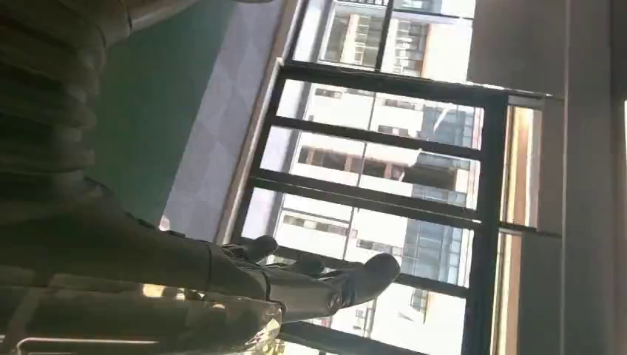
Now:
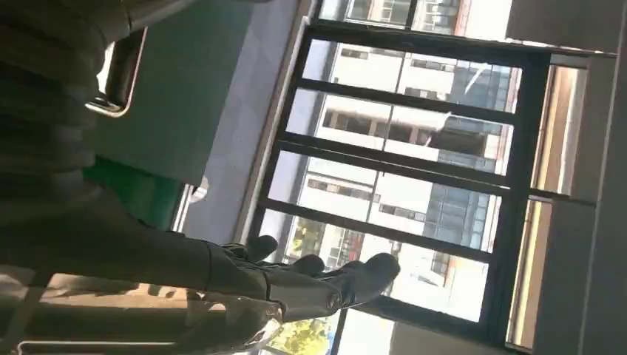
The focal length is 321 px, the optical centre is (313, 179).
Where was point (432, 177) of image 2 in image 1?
[407, 212]
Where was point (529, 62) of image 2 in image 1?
[490, 103]
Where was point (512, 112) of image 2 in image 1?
[478, 148]
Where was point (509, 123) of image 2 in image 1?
[476, 158]
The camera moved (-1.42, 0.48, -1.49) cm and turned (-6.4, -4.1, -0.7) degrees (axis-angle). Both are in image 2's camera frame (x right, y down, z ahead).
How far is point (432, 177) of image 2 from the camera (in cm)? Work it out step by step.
Same point in image 1: (407, 212)
Lens distortion: small
Corrected for the turn = (407, 212) rotated by (6.4, 4.1, 0.7) degrees = (432, 178)
Disparity in y = 178 − 177 = 1 px, too small to triangulate
Depth by eye ≈ 232.6 cm
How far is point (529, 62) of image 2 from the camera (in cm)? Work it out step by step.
Same point in image 1: (490, 103)
Lens distortion: small
Corrected for the turn = (490, 103) rotated by (6.4, 4.1, 0.7) degrees = (529, 62)
Disparity in x = 529 − 529 = 0 px, too small to triangulate
Depth by eye ≈ 229.7 cm
